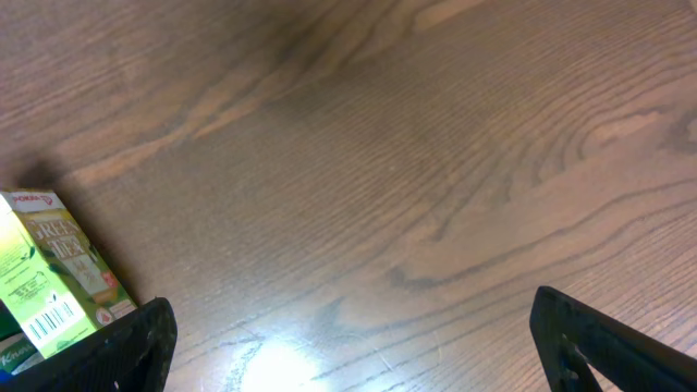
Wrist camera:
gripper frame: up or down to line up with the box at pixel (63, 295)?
Go down.
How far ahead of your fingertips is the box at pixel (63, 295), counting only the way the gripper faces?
Around 11.3 cm forward.
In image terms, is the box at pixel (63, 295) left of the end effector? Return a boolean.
True
